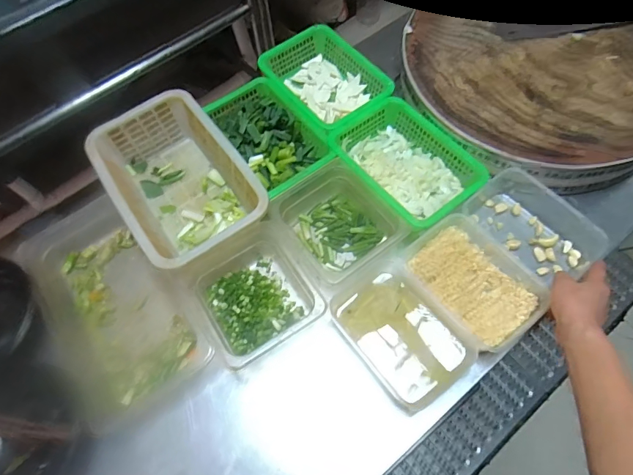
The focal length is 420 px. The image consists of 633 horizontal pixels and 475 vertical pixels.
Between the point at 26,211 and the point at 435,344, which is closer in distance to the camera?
the point at 435,344

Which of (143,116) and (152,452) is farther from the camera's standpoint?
(143,116)

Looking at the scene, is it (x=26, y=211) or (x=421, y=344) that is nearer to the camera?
(x=421, y=344)

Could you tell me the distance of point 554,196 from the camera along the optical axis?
645 millimetres

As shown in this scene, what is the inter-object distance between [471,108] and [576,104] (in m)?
0.16

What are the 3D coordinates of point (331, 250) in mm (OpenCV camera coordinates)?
(23, 20, 638)

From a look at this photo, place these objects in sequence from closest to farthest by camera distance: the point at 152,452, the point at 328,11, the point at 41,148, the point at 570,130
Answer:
the point at 152,452
the point at 570,130
the point at 41,148
the point at 328,11

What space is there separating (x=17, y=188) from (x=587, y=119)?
1.50 metres

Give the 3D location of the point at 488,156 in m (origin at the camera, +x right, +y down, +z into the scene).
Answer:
(0.261, -0.123, 0.632)

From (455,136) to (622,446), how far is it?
45.4cm

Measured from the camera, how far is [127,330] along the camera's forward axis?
60.2 centimetres

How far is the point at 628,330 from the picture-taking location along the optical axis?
51.83 inches

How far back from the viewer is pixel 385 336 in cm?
57.1

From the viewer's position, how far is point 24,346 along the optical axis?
55.5 cm

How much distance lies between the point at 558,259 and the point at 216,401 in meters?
0.53

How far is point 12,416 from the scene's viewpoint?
20.73 inches

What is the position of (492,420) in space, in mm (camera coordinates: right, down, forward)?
(517, 537, 1221)

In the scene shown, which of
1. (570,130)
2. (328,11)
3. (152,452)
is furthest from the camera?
(328,11)

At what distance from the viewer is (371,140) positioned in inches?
28.15

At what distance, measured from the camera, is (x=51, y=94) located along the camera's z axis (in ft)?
3.10

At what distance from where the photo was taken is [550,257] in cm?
61.1

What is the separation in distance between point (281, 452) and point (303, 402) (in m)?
0.07

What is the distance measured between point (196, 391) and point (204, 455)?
0.08 meters
